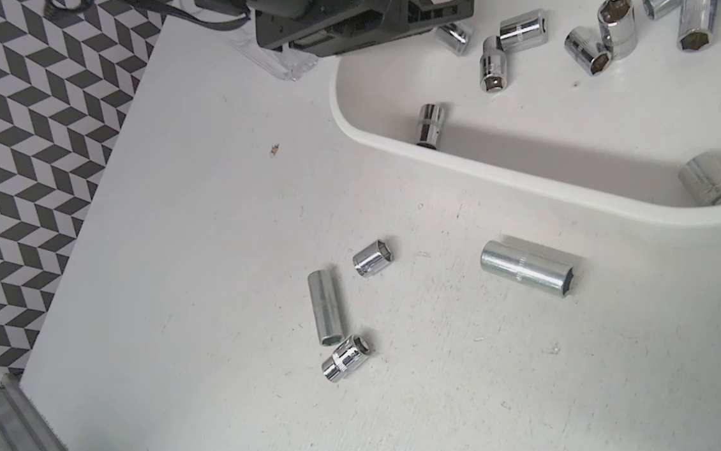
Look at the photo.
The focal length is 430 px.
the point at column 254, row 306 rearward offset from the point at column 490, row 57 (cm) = 6.4
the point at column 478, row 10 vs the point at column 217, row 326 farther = point at column 217, row 326
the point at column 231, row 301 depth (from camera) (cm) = 34.8
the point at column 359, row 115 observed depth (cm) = 27.6
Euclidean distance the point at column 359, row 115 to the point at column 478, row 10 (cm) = 10.5
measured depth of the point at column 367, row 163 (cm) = 30.6
